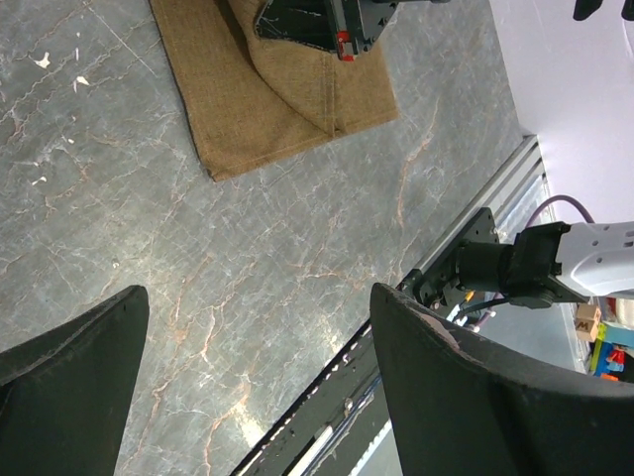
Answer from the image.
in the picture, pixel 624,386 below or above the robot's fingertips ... below
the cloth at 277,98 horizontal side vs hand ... right
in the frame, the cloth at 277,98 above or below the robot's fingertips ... above
